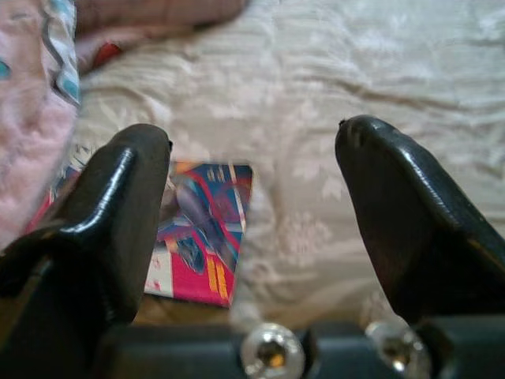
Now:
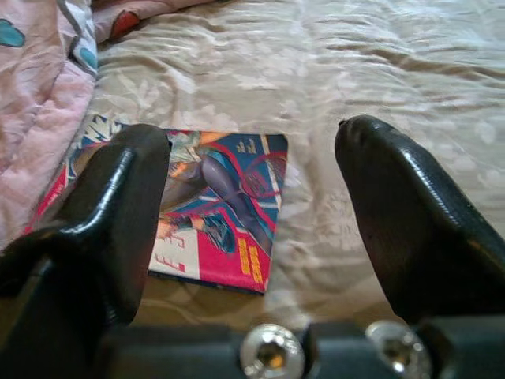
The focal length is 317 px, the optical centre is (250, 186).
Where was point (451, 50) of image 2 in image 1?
[403, 82]
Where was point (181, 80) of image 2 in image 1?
[159, 110]
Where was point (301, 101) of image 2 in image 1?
[268, 129]
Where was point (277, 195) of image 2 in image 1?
[242, 219]
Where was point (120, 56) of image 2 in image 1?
[102, 86]
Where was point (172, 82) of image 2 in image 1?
[150, 112]
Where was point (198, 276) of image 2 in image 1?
[171, 294]
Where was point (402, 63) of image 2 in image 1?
[360, 94]
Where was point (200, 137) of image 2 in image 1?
[175, 167]
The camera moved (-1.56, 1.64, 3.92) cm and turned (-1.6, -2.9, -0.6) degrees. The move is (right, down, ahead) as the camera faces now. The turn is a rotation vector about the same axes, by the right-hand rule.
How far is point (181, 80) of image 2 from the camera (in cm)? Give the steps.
Same point in image 1: (159, 110)
Lens distortion: small
Without the rotation = (159, 110) rotated by (1.6, 2.9, 0.6) degrees = (176, 101)
Disparity in y = 101 - 80 = 21 px
Pixels from centre = 101 - 186 = -85 px
Depth = (focal length * move down - pixels from centre * move ahead) / disparity = (317 * 1.64 - (-85) * 3.92) / 21 = (519.88 - (-333.2)) / 21 = 853.08 / 21 = 40.6 cm
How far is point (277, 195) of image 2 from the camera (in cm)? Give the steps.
Same point in image 1: (242, 219)
Lens distortion: small
Without the rotation = (242, 219) rotated by (1.6, 2.9, 0.6) degrees = (258, 210)
Disparity in x = 258 - 277 = -19 px
Pixels from centre = 258 - 250 = 8 px
Depth = (focal length * move right - pixels from centre * move ahead) / disparity = (317 * (-1.56) - 8 * 3.92) / (-19) = (-494.52 - 31.36) / (-19) = -525.88 / (-19) = 27.7 cm
